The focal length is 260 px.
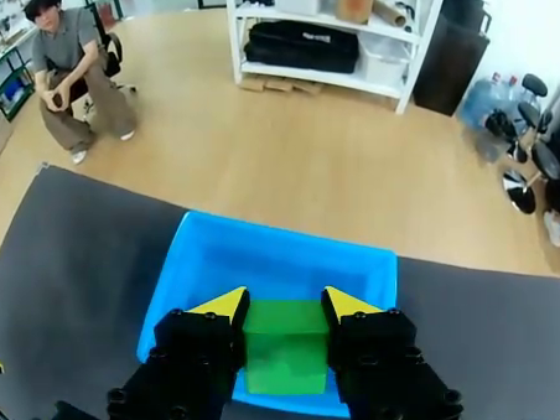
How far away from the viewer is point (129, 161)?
1.362 metres

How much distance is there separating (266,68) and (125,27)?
280.2 centimetres

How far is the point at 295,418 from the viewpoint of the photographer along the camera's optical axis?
0.226 meters

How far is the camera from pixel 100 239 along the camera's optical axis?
1.095ft

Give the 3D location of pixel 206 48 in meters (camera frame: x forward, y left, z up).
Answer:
(1.969, 0.684, 1.431)

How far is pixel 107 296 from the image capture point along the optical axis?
0.292 metres

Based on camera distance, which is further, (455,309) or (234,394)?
(455,309)

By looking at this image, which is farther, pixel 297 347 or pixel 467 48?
pixel 467 48

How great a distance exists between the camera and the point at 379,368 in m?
0.062

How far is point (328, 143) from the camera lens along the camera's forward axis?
138.5 cm

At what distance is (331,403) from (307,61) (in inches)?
64.76

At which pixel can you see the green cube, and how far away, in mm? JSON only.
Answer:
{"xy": [286, 362], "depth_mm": 83}

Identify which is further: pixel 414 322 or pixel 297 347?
pixel 414 322

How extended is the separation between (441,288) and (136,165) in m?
1.526

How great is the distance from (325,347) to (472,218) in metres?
1.487

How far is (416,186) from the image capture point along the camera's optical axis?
1.251 meters

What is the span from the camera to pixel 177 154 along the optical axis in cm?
137.3

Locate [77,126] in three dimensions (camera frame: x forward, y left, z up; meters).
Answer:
(1.210, 1.271, 0.491)
